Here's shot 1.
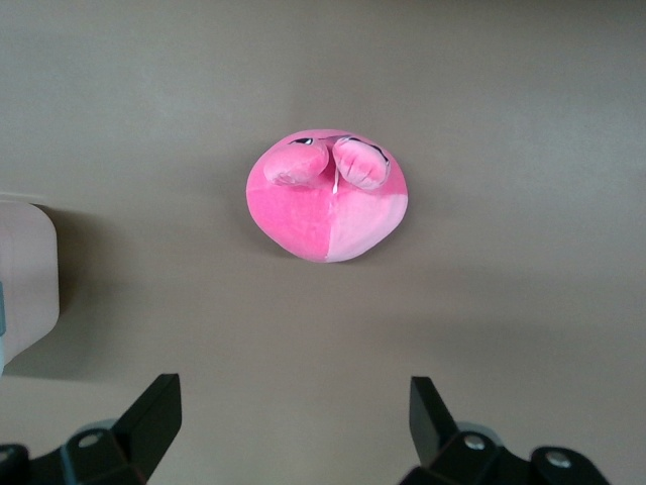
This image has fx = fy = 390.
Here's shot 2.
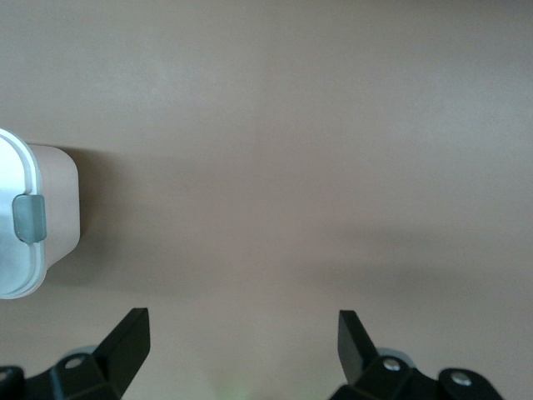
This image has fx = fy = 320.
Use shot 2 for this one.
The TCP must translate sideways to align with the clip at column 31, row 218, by 30 centimeters left.
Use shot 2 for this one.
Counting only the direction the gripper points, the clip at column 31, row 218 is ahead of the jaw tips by 26 centimeters.
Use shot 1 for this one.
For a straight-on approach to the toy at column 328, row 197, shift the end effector 2 centimeters right and 8 centimeters up.
